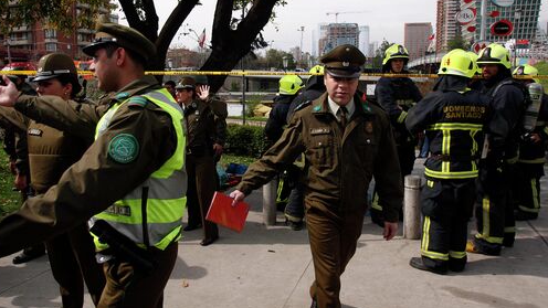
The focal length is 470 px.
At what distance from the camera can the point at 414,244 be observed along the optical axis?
18.6 feet

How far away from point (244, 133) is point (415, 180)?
754 cm

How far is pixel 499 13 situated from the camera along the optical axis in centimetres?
1224

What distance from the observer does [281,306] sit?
13.4 feet

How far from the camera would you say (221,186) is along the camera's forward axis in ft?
26.9

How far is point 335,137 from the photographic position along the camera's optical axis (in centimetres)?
317

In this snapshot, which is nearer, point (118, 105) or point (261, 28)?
point (118, 105)

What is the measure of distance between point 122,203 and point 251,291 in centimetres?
246

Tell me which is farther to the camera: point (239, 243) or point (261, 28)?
point (261, 28)

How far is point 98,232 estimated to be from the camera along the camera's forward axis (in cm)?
223

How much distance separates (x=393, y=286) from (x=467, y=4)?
9.15m

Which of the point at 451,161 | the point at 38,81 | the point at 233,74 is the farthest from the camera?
the point at 233,74

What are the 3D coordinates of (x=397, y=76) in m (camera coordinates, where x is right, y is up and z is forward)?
(1.69, 1.06, 6.39)

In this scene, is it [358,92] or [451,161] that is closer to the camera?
[358,92]

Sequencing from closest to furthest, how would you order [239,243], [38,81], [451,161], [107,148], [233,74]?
1. [107,148]
2. [38,81]
3. [451,161]
4. [239,243]
5. [233,74]

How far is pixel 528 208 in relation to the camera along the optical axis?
22.0 feet

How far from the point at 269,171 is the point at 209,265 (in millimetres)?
2112

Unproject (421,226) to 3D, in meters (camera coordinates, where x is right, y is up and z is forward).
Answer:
(1.91, -0.95, 6.04)

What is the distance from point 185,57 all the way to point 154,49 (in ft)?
264

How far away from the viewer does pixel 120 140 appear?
2004mm

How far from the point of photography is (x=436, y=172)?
4.75 m

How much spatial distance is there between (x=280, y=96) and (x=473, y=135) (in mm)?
3116

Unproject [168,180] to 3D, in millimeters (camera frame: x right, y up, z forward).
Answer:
(-500, -126, 2251)
